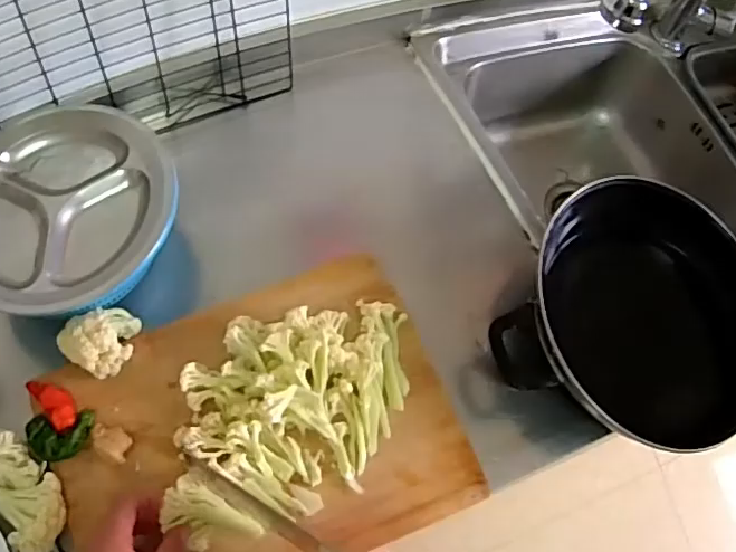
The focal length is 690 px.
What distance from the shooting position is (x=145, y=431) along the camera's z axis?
1.851 feet

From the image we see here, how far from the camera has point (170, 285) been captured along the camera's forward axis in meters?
0.694

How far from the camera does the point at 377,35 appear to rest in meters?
0.828

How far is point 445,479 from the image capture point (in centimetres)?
58.5

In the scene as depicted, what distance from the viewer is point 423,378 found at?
24.11 inches

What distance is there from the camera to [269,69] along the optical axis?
2.416 ft

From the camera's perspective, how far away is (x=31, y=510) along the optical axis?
0.485 metres

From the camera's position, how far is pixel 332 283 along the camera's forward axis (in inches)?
24.92
